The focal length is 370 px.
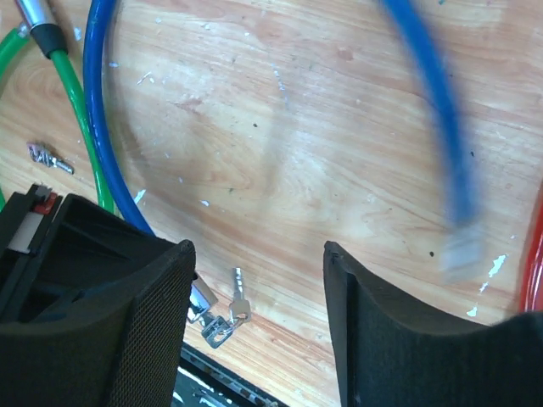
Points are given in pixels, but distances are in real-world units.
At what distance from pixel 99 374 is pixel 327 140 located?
0.180 m

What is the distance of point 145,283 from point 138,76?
21.5 centimetres

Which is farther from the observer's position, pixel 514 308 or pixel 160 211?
pixel 160 211

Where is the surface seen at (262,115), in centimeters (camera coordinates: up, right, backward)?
(5.6, -0.6, -23.4)

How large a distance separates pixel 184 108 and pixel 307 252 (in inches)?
5.21

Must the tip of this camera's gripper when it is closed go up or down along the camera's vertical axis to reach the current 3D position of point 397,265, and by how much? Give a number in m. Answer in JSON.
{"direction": "down", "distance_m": 0.020}

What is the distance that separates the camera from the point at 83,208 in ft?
0.731

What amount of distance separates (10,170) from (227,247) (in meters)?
0.256

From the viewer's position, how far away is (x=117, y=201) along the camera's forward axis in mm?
283

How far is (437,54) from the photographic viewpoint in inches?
7.21

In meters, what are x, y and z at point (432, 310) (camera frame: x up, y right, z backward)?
(-0.023, 0.035, -0.079)

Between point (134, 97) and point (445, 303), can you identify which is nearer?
point (445, 303)

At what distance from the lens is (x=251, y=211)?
257 mm

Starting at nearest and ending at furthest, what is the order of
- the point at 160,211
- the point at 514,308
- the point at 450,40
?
the point at 450,40 < the point at 514,308 < the point at 160,211

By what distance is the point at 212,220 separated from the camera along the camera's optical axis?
27.4 centimetres

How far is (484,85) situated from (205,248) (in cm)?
21.1

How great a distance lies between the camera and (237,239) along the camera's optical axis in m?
0.269

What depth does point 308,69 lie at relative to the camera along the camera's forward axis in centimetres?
21.3

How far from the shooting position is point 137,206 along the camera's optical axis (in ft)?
0.996

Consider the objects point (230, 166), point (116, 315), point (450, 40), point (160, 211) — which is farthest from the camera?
point (160, 211)

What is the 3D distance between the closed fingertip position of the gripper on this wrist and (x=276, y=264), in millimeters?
114

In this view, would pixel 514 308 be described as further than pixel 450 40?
Yes

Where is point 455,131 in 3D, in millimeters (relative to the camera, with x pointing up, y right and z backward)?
(38, 97, -190)

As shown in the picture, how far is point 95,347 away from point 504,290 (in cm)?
21.1

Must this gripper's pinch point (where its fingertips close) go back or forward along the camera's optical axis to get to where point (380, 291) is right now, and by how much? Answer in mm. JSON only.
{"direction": "back", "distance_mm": 57}

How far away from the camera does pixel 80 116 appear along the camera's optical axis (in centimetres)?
28.5

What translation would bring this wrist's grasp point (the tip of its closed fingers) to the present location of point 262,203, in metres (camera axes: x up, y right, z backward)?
(0.019, -0.001, -0.102)
